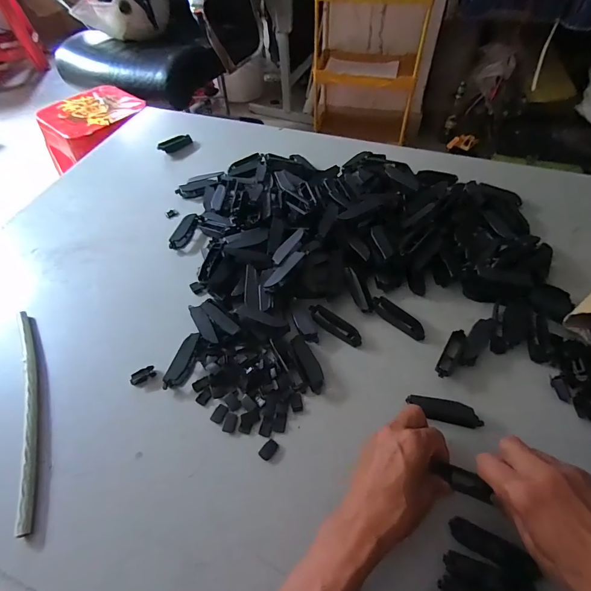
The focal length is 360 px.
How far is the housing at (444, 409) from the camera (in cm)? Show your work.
Opposite edges: (406, 401), (479, 418)
Physical size ≈ 8.0 cm
Size in the image = √((479 − 406)² + (418 − 401)²) = 75 px
Distance = focal length × physical size / size in the image = 360 × 8.0 / 75 = 38.4 cm
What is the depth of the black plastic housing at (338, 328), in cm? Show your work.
Opposite edges: (309, 308), (361, 343)
Physical size ≈ 7.9 cm
Size in the image = √((361 − 309)² + (343 − 308)²) = 63 px
Distance = focal length × physical size / size in the image = 360 × 7.9 / 63 = 45.1 cm
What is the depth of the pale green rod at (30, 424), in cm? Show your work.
Opposite edges: (29, 317), (24, 537)
Physical size ≈ 24.5 cm
Size in the image = √((29 − 24)² + (537 − 317)²) = 220 px
Distance = focal length × physical size / size in the image = 360 × 24.5 / 220 = 40.1 cm
